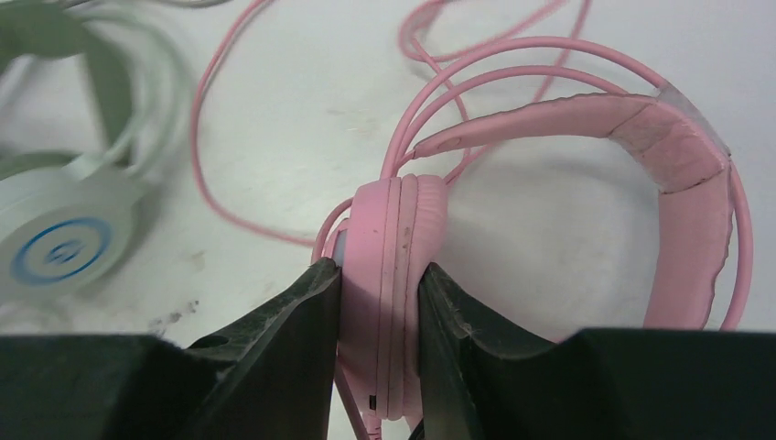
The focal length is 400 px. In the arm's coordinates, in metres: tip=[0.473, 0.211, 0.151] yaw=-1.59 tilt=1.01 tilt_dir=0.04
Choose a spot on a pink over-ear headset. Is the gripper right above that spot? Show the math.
Pink over-ear headset: pixel (678, 156)
Going straight down, the gripper lands at: (377, 268)
Offset right in the image ~ 0.116 m
Offset up in the image ~ 0.042 m
Image right, in the arm's axes = (cos(yaw), sin(yaw)) = (cos(-1.59), sin(-1.59)) = (-0.019, -1.000)
Image up, in the arm's axes = (-sin(yaw), cos(yaw)) = (1.000, -0.019)
Move = offset right * image right + offset up * image up = 0.116 * (-0.019, -1.000) + 0.042 * (1.000, -0.019) = (0.040, -0.117) m
New position = tip + move = (0.473, 0.211) + (0.040, -0.117) = (0.513, 0.094) m
Length of the move = sqrt(0.040**2 + (-0.117)**2) = 0.124 m
Lined up (within 0.02 m)? 0.124 >= 0.02, so no
